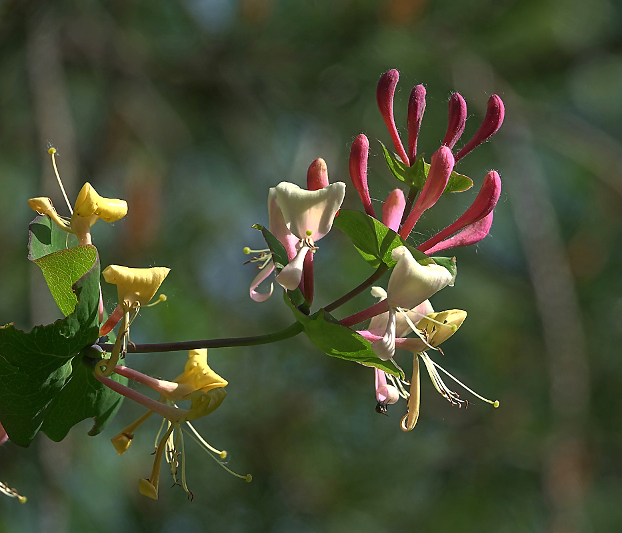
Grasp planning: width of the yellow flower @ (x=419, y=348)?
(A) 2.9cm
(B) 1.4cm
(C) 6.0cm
A
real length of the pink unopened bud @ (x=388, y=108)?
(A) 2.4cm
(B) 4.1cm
A
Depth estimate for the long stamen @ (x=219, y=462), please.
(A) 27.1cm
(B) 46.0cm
A
